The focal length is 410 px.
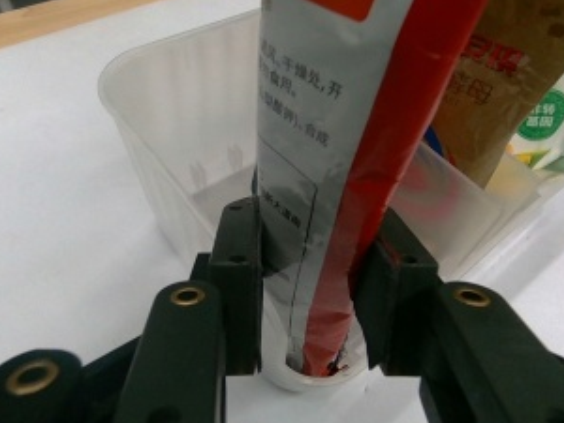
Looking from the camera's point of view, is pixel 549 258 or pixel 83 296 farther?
pixel 549 258

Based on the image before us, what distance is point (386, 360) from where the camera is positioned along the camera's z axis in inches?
3.15

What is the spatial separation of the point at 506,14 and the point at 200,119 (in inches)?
5.37

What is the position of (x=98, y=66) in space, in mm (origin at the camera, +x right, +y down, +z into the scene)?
(-136, -107, 296)

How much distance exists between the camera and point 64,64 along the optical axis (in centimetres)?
29.3

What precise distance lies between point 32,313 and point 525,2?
0.237 metres

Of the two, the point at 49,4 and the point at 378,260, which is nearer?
the point at 378,260

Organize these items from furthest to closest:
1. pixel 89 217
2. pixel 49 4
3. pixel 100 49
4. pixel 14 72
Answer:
pixel 49 4 → pixel 100 49 → pixel 14 72 → pixel 89 217

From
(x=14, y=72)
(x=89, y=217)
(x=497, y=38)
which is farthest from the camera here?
(x=14, y=72)

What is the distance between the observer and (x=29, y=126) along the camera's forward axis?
0.254 m

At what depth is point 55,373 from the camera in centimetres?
5.5

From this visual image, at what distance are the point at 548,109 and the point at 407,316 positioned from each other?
0.601ft

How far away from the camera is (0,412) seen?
4.8cm

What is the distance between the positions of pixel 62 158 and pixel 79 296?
0.094m

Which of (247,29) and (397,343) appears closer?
(397,343)

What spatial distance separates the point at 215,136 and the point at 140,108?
54 millimetres

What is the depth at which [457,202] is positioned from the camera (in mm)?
188

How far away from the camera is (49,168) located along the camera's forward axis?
237 mm

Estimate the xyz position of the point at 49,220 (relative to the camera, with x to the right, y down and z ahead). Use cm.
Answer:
(-12.7, 0.5, 21.7)

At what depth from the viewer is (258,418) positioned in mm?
174

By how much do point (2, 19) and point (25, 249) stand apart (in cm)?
26.5

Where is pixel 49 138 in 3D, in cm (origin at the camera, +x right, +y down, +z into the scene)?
(-14.7, -4.6, 25.1)

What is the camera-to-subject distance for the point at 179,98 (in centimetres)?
18.8
